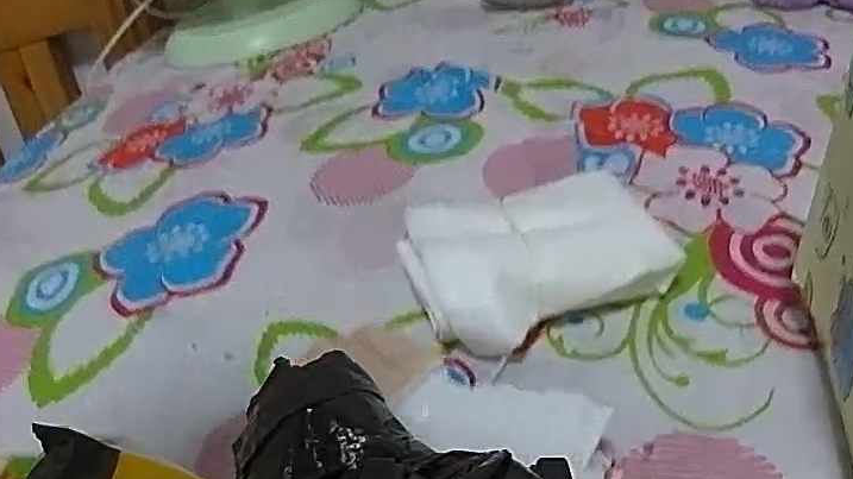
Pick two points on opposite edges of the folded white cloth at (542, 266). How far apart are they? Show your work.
Actual size ≈ 9.1 cm
Endpoints: (414, 292), (679, 239)
Size in pixels = sqrt((679 - 414)^2 + (292 - 239)^2) = 270 px
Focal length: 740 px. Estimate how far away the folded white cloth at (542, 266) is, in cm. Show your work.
Depth = focal length * actual size / size in pixels = 740 * 9.1 / 270 = 24.9 cm
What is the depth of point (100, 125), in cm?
47.0
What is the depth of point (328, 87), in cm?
45.1
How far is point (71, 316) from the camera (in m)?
0.291
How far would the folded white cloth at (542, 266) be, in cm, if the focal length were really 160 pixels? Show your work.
Depth = focal length * actual size / size in pixels = 160 * 9.1 / 270 = 5.4 cm
